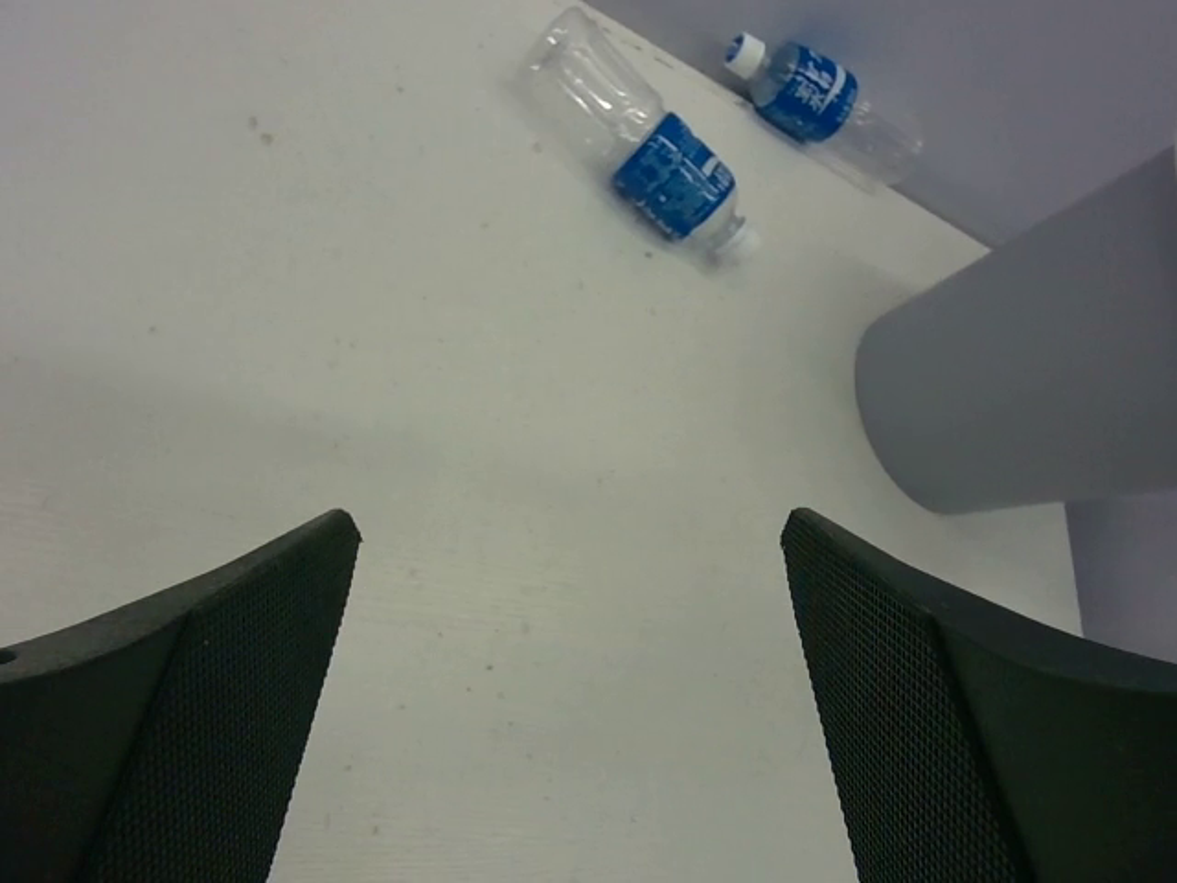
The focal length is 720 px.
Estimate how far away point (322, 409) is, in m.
0.38
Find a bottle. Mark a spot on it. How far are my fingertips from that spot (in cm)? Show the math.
Where the fingertips would meet: at (560, 566), depth ≈ 14.8 cm
Bottle: at (598, 102), depth ≈ 49.2 cm
Forward = object depth − fingertip depth = 49.2 − 14.8 = 34.4 cm
Right of the fingertips ≈ 0.7 cm
Down from the fingertips ≈ -26.2 cm
Straight-line distance = √(forward² + right² + down²) = √(34.4² + 0.7² + (-26.2)²) = 43.2 cm
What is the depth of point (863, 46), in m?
0.63
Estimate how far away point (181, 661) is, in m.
0.09
